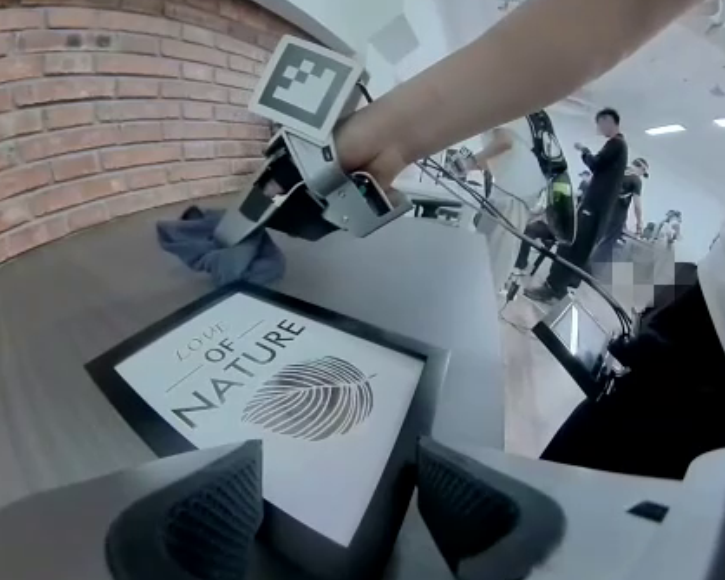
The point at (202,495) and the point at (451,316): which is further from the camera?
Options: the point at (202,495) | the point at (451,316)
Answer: the point at (451,316)
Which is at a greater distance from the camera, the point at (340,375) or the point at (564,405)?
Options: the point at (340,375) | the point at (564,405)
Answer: the point at (564,405)
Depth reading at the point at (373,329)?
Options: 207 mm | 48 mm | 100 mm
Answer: 207 mm
